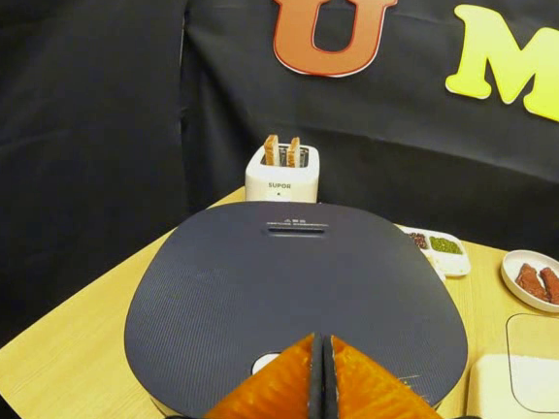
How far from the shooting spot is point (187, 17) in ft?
2.272

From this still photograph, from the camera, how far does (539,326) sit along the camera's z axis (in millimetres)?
320

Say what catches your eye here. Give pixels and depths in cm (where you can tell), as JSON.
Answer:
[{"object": "rice cooker", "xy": [297, 297], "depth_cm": 18.0}, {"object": "divided dish", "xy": [436, 246], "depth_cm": 54.5}, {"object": "white toaster", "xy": [282, 171], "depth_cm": 49.4}, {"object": "small pale button", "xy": [263, 362]}]

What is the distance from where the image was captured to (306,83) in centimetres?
68.4

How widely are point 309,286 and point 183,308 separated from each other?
7.9 cm

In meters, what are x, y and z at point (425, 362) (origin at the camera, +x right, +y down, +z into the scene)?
(0.074, 0.094, 0.133)

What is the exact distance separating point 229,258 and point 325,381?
0.125 m

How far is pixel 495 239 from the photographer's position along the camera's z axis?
0.656 m

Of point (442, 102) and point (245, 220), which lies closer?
point (245, 220)

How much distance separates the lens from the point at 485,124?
0.562 meters

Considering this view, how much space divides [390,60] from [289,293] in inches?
25.46

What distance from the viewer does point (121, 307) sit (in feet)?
1.232

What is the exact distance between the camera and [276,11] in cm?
63.3

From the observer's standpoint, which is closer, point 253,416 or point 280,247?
point 253,416

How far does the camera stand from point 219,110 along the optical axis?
0.813 metres

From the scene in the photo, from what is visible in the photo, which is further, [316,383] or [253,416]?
[316,383]

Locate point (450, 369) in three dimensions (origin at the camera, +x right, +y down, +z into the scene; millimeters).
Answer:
(88, 98, 126)

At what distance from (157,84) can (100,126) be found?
20.0cm
